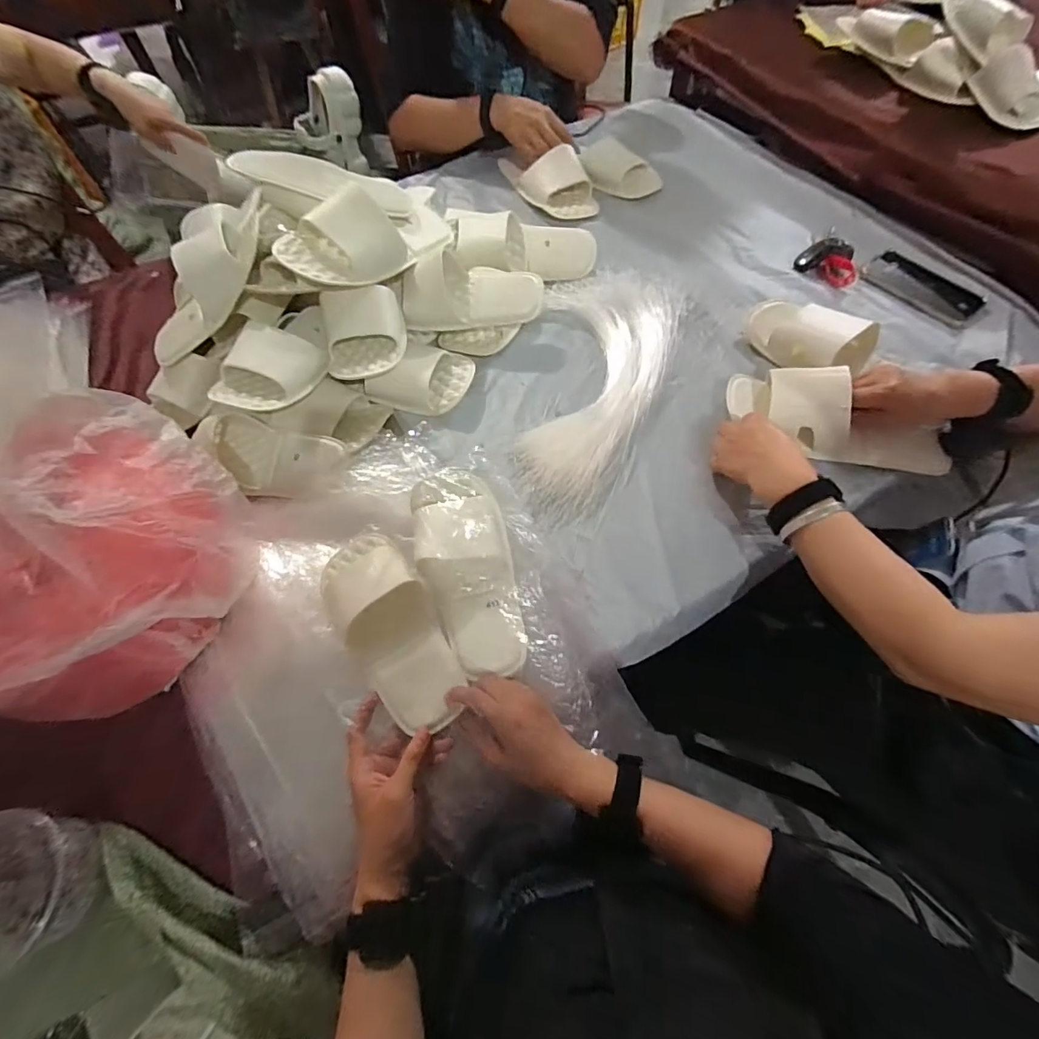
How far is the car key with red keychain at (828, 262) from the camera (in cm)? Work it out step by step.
Edges: (798, 255), (856, 279)
Real span across the line of sight ≈ 9.9 cm
Apparent span = √((856 − 798)² + (279 − 255)²) = 63 px
Focal length ≈ 470 px
Distance from the camera = focal length × real span ÷ apparent span = 470 × 9.9 ÷ 63 = 73.9 cm
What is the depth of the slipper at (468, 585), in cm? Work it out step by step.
Edges: (446, 468), (486, 674)
Real span across the line of sight ≈ 22.7 cm
Apparent span = √((486 − 446)² + (674 − 468)²) = 210 px
Distance from the camera = focal length × real span ÷ apparent span = 470 × 22.7 ÷ 210 = 50.8 cm
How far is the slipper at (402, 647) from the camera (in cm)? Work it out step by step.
Edges: (342, 546), (448, 723)
Real span across the line of sight ≈ 21.2 cm
Apparent span = √((448 − 342)² + (723 − 546)²) = 206 px
Distance from the camera = focal length × real span ÷ apparent span = 470 × 21.2 ÷ 206 = 48.4 cm
